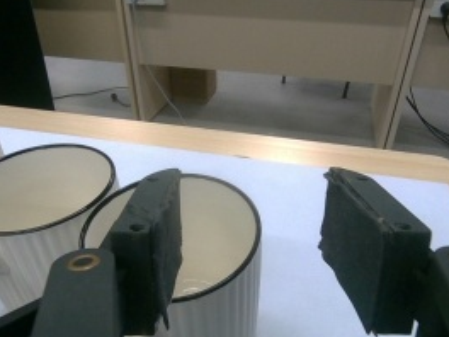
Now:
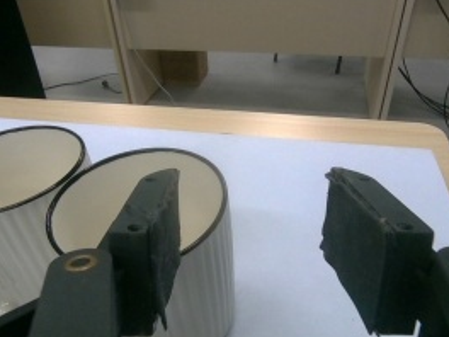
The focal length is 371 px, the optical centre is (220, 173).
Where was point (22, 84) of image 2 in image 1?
[33, 93]
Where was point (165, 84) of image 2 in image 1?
[174, 100]
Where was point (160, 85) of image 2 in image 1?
[169, 101]
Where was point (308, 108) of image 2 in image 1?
[314, 130]
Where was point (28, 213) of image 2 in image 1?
[59, 235]
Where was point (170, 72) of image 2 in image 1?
[179, 88]
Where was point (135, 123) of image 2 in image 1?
[151, 141]
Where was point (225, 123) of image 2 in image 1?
[241, 146]
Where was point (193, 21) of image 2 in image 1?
[205, 40]
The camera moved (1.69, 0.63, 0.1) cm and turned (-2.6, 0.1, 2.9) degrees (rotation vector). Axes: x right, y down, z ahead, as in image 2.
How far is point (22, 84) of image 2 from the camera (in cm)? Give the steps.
Same point in image 1: (33, 93)
Lens distortion: small
Without the rotation = (33, 93) rotated by (2.6, -0.1, -2.9) degrees = (26, 85)
Disparity in x = 26 - 22 = 4 px, too small to triangulate
Estimated depth: about 149.2 cm
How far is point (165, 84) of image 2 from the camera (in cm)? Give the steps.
Same point in image 1: (174, 100)
Lens distortion: small
Without the rotation = (174, 100) rotated by (2.6, -0.1, -2.9) degrees = (169, 85)
Disparity in x = 169 - 165 = 4 px, too small to triangulate
Estimated depth: about 217.6 cm
